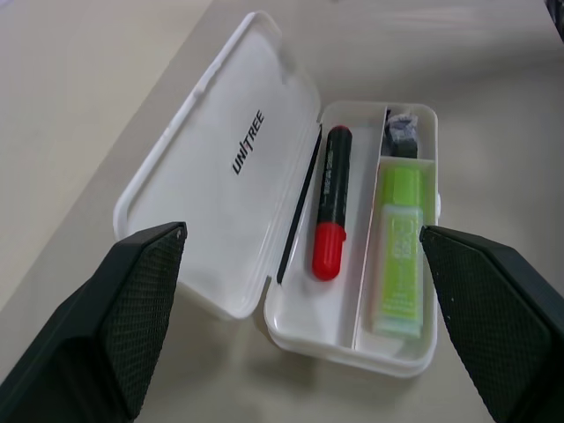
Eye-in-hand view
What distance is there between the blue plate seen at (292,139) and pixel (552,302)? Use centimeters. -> I can't spot any blue plate.
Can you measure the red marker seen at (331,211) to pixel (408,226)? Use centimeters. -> ~4.6 cm
